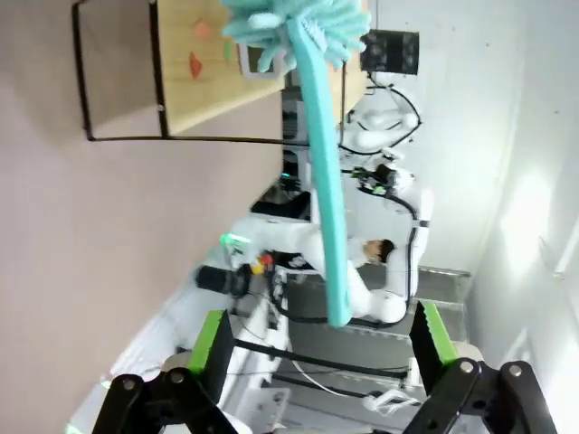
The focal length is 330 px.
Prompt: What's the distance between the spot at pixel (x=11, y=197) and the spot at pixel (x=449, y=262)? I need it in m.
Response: 4.53 metres.

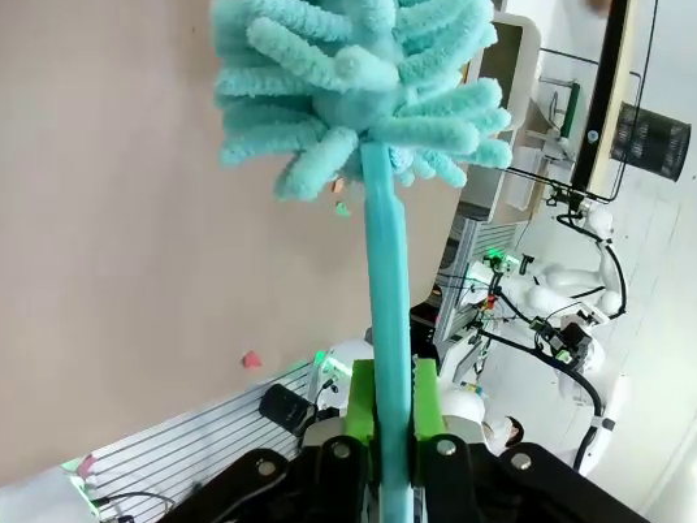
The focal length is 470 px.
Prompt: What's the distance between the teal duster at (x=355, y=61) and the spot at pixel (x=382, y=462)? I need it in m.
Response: 0.10 metres.

